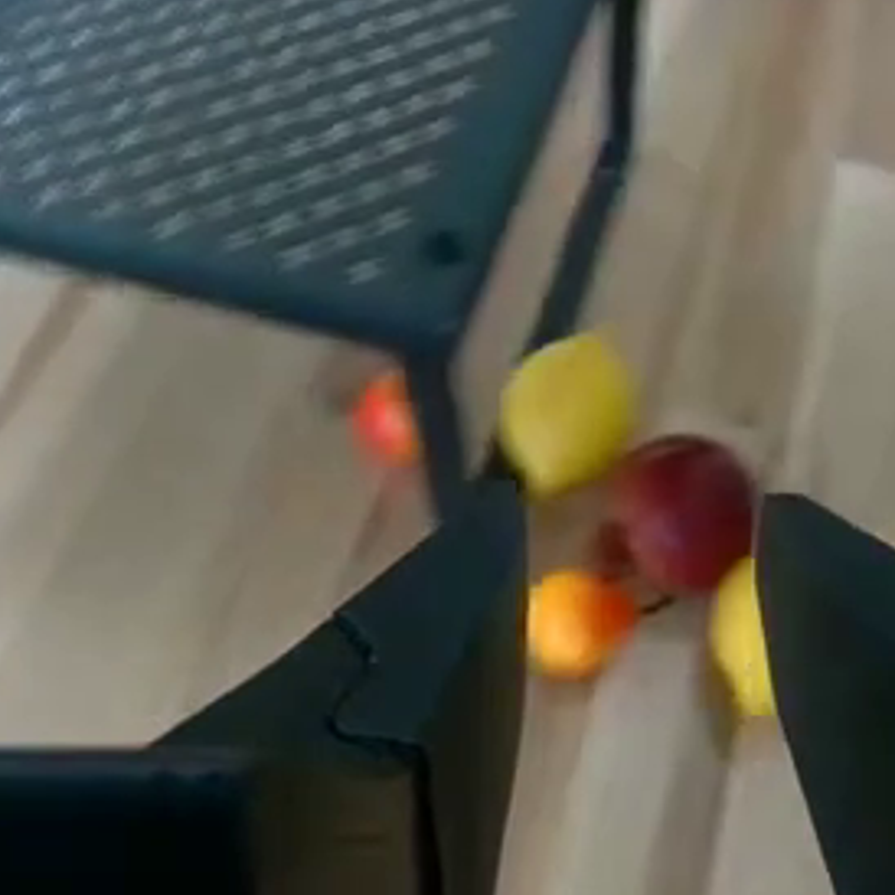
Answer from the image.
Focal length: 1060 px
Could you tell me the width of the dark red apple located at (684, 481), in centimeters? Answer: ~4.4 centimeters.
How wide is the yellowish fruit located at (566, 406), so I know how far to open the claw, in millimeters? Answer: ~46 millimeters.
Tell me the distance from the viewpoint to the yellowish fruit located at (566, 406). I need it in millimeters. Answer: ~341 millimeters.
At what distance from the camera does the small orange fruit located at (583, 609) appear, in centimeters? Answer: ~31.6 centimeters.
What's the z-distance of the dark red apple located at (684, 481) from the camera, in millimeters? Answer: ~320 millimeters.
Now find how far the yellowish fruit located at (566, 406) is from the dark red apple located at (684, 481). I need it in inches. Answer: ~1.8 inches.
